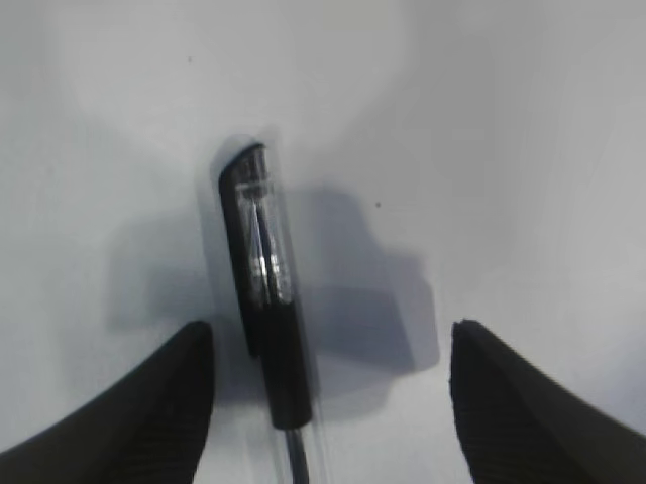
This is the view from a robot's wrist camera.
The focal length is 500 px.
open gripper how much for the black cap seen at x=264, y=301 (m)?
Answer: 0.014 m.
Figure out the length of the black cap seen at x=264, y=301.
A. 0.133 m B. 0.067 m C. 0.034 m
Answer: B
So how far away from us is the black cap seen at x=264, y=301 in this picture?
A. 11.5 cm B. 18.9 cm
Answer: A
